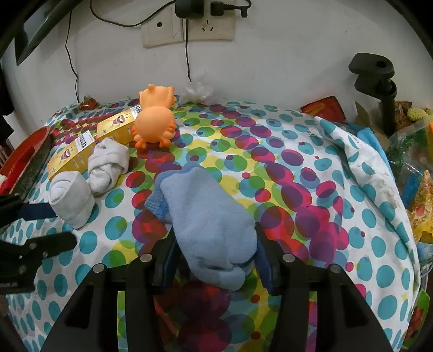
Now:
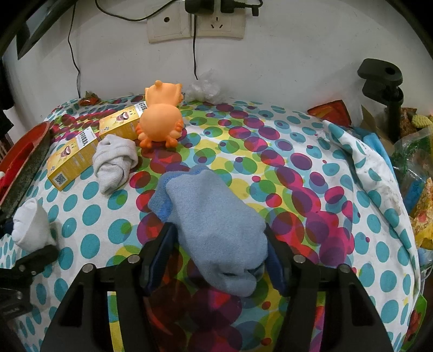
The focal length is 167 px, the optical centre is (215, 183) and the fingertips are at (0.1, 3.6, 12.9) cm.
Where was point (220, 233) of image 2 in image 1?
[203, 228]
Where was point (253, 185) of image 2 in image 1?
[243, 181]
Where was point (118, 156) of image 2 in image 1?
[107, 163]
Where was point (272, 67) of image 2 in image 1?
[263, 67]
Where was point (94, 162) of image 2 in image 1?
[88, 165]
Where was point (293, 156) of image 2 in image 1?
[284, 152]
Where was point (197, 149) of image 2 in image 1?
[189, 148]
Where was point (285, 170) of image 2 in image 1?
[275, 167]
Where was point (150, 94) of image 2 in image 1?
[144, 98]
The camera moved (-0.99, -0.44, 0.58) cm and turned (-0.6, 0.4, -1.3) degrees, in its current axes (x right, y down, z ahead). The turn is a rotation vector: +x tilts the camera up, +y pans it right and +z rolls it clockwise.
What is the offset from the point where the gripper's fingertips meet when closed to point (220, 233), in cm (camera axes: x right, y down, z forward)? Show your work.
In image 1: (203, 228)
Lens distortion: small
Corrected for the turn = (203, 228) rotated by (0.6, -0.4, 1.3) degrees = (201, 226)
Shift in x = 201 - 220 = -19 px
Pixels from centre = 201 - 215 = -14 px
Depth = (focal length * move right - pixels from centre * move ahead) / shift = (167 * (-0.99) - (-14) * 0.58) / (-19) = (-165.33 - (-8.12)) / (-19) = -157.21 / (-19) = 8.3 cm
Right of the camera = (x - centre x) * depth / focal length = (220 - 215) * 8.3 / 167 = 0.2 cm
Down from the camera = (y - centre y) * depth / focal length = (233 - 183) * 8.3 / 167 = 2.5 cm
From the fingertips = (right, down, depth) - fingertips = (0.2, 2.5, 8.3) - (0.1, 3.6, 12.9) = (0.1, -1.1, -4.6) cm
Between the fingers? no
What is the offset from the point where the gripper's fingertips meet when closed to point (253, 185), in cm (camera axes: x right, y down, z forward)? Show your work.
In image 1: (243, 181)
Lens distortion: too large to triangulate
Depth by eye ≈ 15.3 cm
Right of the camera = (x - centre x) * depth / focal length = (253 - 215) * 15.3 / 167 = 3.5 cm
Down from the camera = (y - centre y) * depth / focal length = (185 - 183) * 15.3 / 167 = 0.2 cm
From the fingertips = (right, down, depth) - fingertips = (3.5, 0.2, 15.3) - (0.1, 3.6, 12.9) = (3.4, -3.4, 2.4) cm
Between the fingers? no
